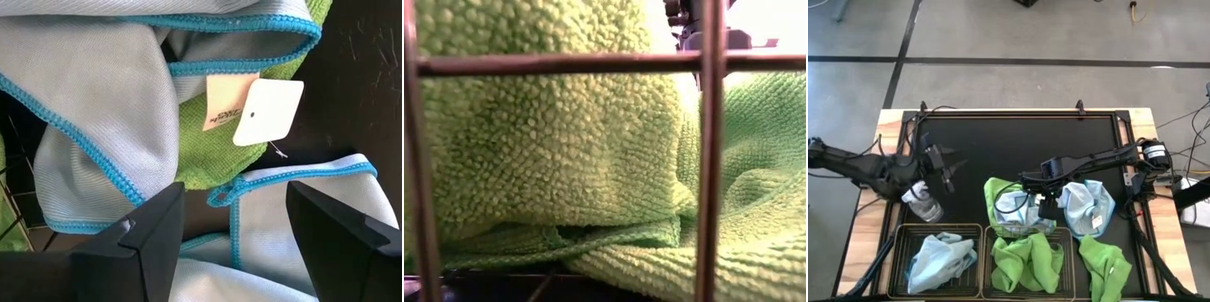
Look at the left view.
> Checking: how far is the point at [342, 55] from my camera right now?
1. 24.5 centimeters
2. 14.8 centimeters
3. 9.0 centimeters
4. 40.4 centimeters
2
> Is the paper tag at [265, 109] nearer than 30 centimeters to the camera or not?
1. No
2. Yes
2
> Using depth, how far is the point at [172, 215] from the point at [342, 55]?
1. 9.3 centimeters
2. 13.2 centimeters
2
